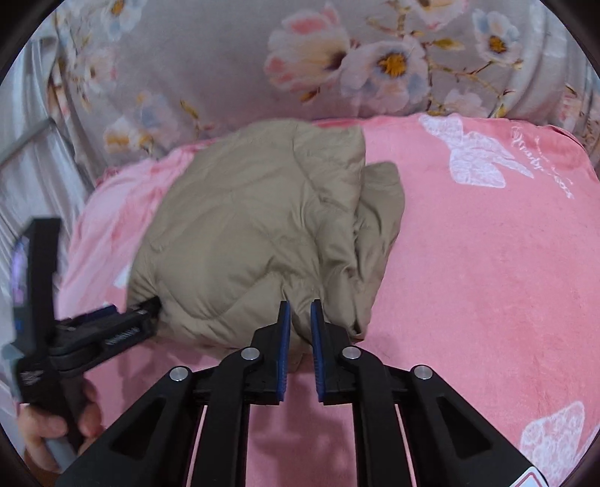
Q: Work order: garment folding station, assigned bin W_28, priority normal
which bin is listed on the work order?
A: The work order lists bin W_28.
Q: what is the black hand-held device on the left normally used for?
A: gripping and moving objects
Q: From where this photo was taken, how far away is the jacket located at (254, 232), in mm? Roughly is fine.
A: I'd say 163 mm.
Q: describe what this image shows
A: A folded khaki quilted garment lies on pink fabric with floral fabric behind it, while a hand-held gripper at left reaches its edge and another gripper's jaws are in the foreground.
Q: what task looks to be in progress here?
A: folding or handling a garment
